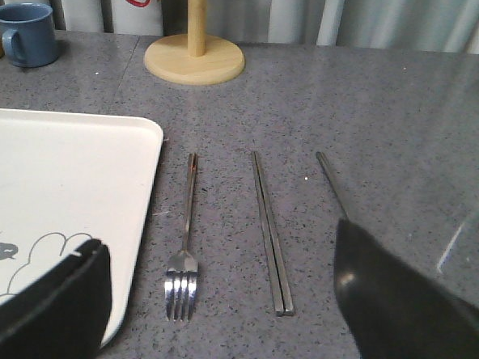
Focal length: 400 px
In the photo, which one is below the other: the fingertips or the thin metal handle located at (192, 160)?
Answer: In the photo, the fingertips are below the thin metal handle located at (192, 160).
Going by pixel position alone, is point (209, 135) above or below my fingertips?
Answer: In the picture, point (209, 135) is above the fingertips.
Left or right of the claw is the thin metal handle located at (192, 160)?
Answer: From what I can see, left.
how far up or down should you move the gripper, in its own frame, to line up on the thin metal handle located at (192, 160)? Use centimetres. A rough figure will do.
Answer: The gripper should go 8 cm down.
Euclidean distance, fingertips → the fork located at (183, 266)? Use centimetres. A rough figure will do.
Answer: Looks like 20 cm.
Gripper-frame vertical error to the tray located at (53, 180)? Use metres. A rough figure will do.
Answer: It's 0.09 m down.
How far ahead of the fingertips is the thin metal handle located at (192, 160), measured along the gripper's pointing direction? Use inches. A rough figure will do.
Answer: Approximately 11 in.
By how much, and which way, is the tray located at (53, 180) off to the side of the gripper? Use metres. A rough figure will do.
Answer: From here, 0.16 m left.
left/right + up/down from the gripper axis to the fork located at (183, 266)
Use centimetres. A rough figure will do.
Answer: Shift 3 cm left and 12 cm down.
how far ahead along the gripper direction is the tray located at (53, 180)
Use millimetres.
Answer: It's 250 mm.
